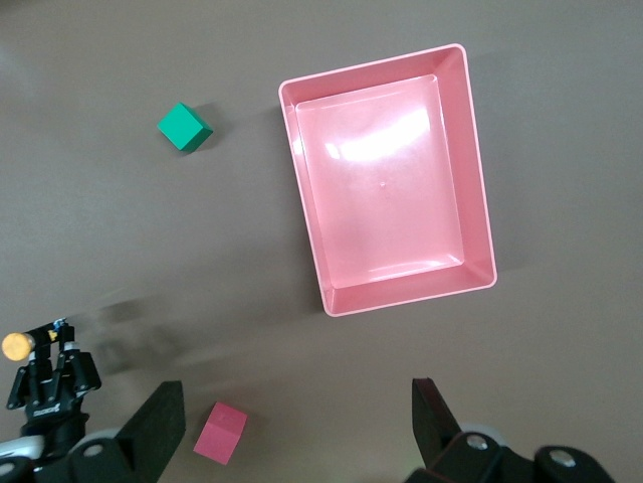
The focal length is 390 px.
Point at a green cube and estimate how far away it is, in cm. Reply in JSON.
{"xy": [182, 126], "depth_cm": 55.7}
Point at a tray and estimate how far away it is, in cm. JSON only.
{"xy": [383, 136], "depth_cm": 60.0}
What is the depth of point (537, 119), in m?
0.589
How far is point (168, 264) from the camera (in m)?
0.647
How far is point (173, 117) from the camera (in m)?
0.554
